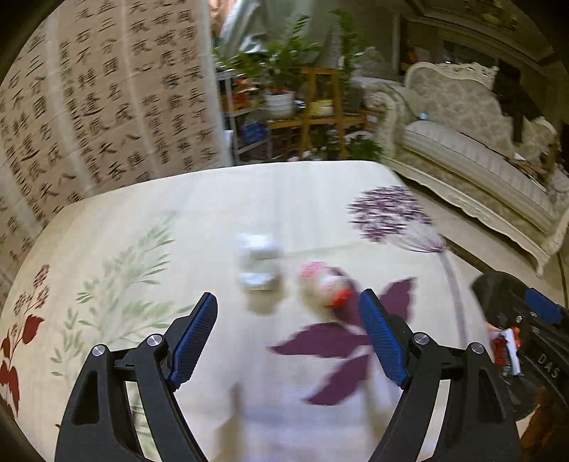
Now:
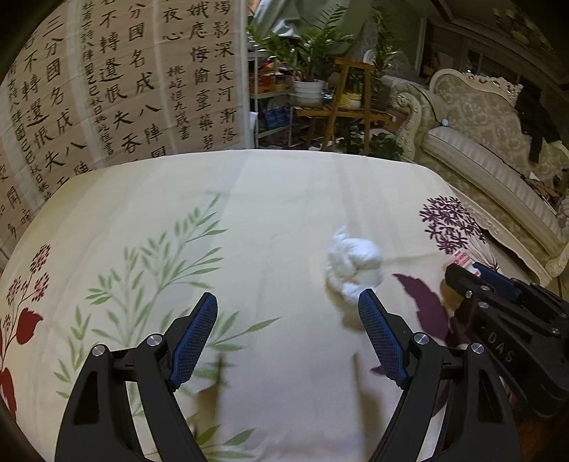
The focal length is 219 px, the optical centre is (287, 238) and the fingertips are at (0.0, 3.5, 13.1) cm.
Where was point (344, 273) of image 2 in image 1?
[242, 264]
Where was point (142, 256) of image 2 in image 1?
[115, 265]
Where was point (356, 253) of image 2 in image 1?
[249, 246]
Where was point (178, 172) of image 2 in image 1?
[145, 197]
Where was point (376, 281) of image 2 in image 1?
[274, 270]
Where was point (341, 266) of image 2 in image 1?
[241, 258]
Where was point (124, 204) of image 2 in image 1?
[104, 227]
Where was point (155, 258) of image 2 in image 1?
[124, 266]
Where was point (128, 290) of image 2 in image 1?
[104, 290]
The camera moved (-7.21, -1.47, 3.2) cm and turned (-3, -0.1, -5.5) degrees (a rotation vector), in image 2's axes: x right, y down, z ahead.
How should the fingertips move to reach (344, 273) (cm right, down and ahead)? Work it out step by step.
Match in image 1: (242, 264)
Lens distortion: small
With the camera's turn undone = (242, 264) rotated by (3, 0.1, 5.5) degrees = (241, 248)
Disparity in x = 241 - 344 = -103 px
Pixels from centre = 241 - 287 = -46 px
Depth = (focal length * move right - pixels from centre * move ahead) / disparity = (219 * (-7.21) - (-46) * 3.2) / (-103) = (-1578.99 - (-147.2)) / (-103) = -1431.79 / (-103) = 13.9 cm
Right of the camera ~ 3.8 cm
Down from the camera ~ 2.3 cm
From the fingertips = (right, down, depth) - fingertips = (3.8, 2.3, 13.9) - (0.0, 3.5, 13.1) = (3.8, -1.2, 0.8) cm
Between the fingers? maybe
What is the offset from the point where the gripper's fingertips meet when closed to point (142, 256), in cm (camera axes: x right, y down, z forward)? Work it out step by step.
Match in image 1: (115, 265)
Lens distortion: too large to triangulate
Depth by eye ~ 16.8 cm
Right of the camera ~ -13.2 cm
Down from the camera ~ 1.6 cm
From the fingertips = (right, down, depth) - fingertips = (-13.2, 1.6, 16.8) - (0.0, 3.5, 13.1) = (-13.2, -1.9, 3.7) cm
Between the fingers? no
